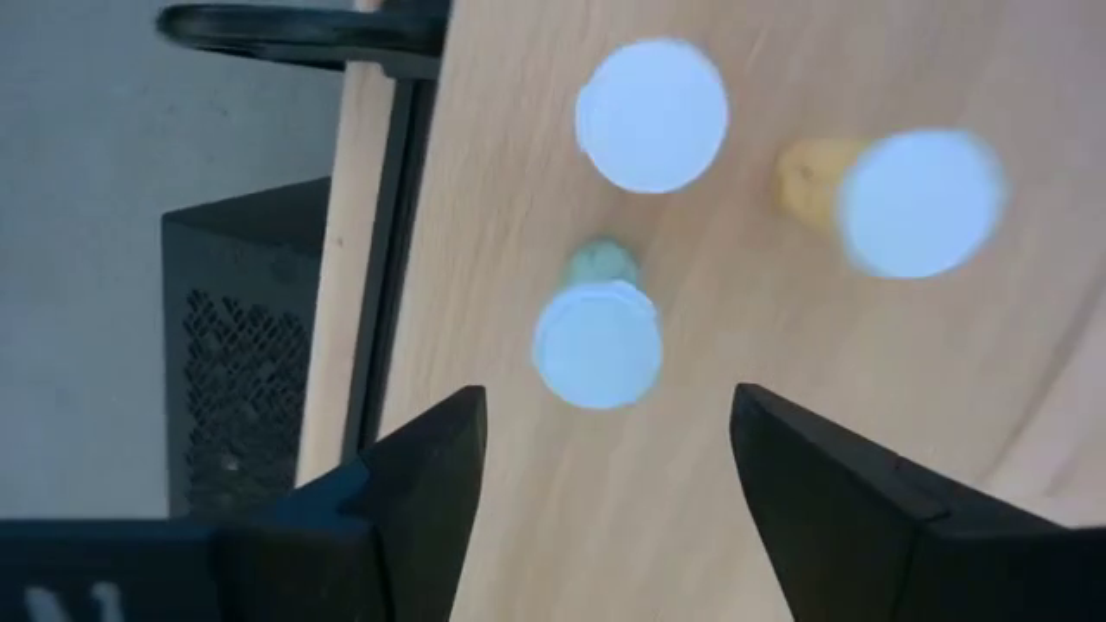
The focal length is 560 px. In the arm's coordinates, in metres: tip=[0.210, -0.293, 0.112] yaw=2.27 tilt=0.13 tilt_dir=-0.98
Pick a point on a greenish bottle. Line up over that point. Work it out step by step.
Greenish bottle: pixel (600, 339)
Going straight down, the gripper lands at: (614, 391)
Gap right in the image ≈ -0.004 m
Gap up in the image ≈ 0.011 m
Image right, in the arm's axes = (cos(yaw), sin(yaw)) = (cos(2.27), sin(2.27)) = (-0.644, 0.765)
Image up, in the arm's axes = (-sin(yaw), cos(yaw)) = (-0.765, -0.644)
Move = gap right × image right + gap up × image up = -0.004 × (-0.644, 0.765) + 0.011 × (-0.765, -0.644) = (-0.006, -0.010) m
New position = tip + move = (0.210, -0.293) + (-0.006, -0.010) = (0.204, -0.303) m
Distance to move = √((-0.006)² + (-0.010)²) = 0.012 m
Already lined up (within 0.02 m)? 0.012 < 0.02, so yes
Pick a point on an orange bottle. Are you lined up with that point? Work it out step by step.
Orange bottle: pixel (890, 203)
Going straight down, the gripper lands at: (614, 391)
Gap right in the image ≈ 0.048 m
Gap up in the image ≈ 0.039 m
Image right, in the arm's axes = (cos(yaw), sin(yaw)) = (cos(2.27), sin(2.27)) = (-0.644, 0.765)
Image up, in the arm's axes = (-sin(yaw), cos(yaw)) = (-0.765, -0.644)
Move = gap right × image right + gap up × image up = 0.048 × (-0.644, 0.765) + 0.039 × (-0.765, -0.644) = (-0.061, 0.012) m
New position = tip + move = (0.210, -0.293) + (-0.061, 0.012) = (0.149, -0.281) m
Distance to move = √((-0.061)² + 0.012²) = 0.062 m
Lined up (within 0.02 m)? 0.062 ≥ 0.02, so no
